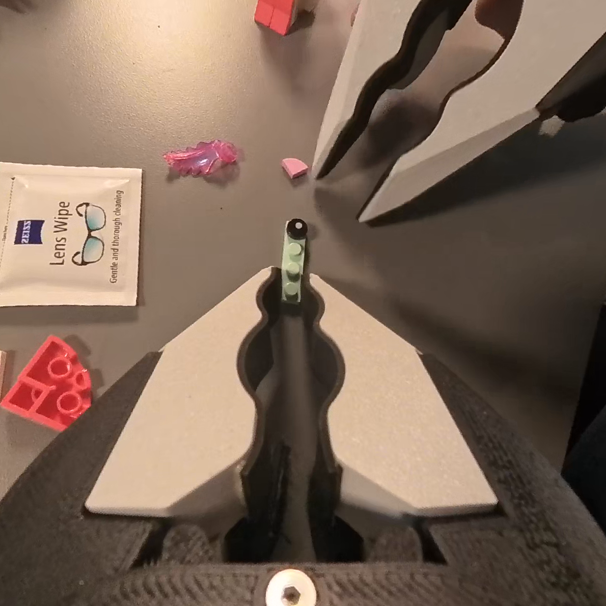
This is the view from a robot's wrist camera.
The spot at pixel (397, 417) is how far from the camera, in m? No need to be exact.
0.08 metres.

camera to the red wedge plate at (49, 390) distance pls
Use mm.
It's 122 millimetres away.

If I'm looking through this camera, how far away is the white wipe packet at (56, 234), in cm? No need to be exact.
I'd say 14 centimetres.

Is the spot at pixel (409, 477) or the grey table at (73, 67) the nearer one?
The closer one is the spot at pixel (409, 477).

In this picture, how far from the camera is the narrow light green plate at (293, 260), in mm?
About 154 millimetres from the camera.

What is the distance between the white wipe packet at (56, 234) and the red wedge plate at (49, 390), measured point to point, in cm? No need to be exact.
~5 centimetres

